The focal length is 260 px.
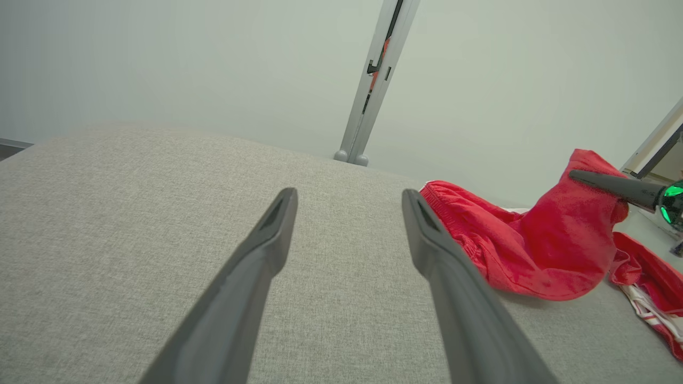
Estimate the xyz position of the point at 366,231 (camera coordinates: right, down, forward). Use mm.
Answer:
(28, 58, 307)

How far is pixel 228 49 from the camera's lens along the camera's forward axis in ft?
2.03

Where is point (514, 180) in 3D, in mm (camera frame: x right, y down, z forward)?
(596, -6, 895)

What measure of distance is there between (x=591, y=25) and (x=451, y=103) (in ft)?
1.30

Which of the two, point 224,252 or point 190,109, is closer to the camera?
point 224,252

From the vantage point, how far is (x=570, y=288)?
10.18 inches

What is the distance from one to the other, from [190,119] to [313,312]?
685 mm

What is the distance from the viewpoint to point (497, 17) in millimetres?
622

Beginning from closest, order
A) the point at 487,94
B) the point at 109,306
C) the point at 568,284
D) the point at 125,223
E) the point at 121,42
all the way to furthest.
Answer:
the point at 109,306
the point at 125,223
the point at 568,284
the point at 121,42
the point at 487,94

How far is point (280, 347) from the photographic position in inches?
7.30

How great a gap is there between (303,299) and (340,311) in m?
0.03

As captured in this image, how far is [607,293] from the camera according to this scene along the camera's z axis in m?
0.34

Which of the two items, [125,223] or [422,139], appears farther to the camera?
[422,139]

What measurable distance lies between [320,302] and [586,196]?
0.28 metres

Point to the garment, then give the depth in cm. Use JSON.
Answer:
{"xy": [533, 250], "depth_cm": 28.7}

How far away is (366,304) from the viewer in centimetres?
23.0

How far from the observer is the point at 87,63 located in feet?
1.98

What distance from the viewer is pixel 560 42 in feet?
2.17
